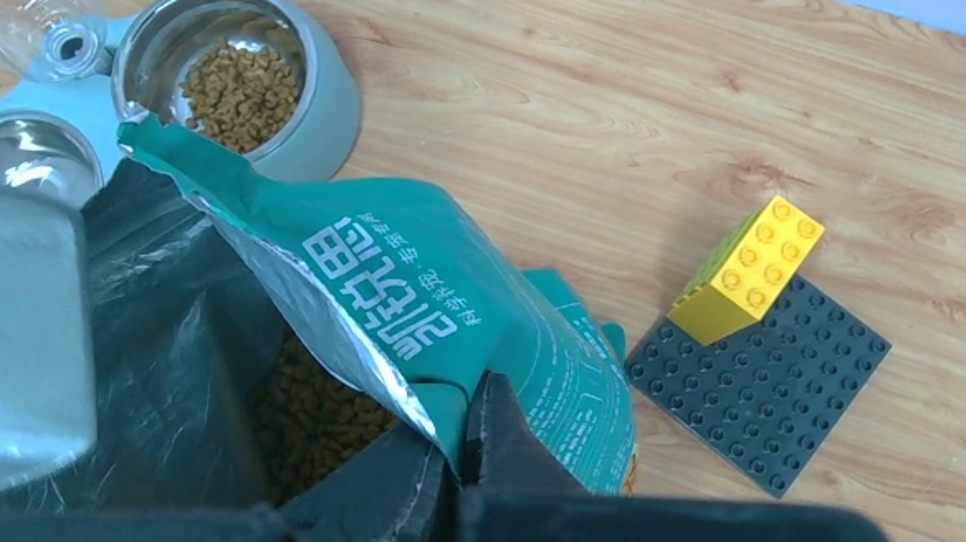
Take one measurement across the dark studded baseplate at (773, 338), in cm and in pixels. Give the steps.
Real size ~ 12.7 cm
Edges: (699, 435), (814, 285)
Size in pixels = sqrt((814 - 699)**2 + (435 - 285)**2) = 189 px
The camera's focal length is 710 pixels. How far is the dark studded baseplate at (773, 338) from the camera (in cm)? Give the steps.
Depth = focal length * real size / size in pixels = 710 * 12.7 / 189 = 47.7 cm
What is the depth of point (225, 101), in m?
0.480
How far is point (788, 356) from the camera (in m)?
0.463
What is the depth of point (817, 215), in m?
0.489
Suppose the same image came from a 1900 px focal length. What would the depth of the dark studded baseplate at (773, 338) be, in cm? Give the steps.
Depth = focal length * real size / size in pixels = 1900 * 12.7 / 189 = 127.7 cm
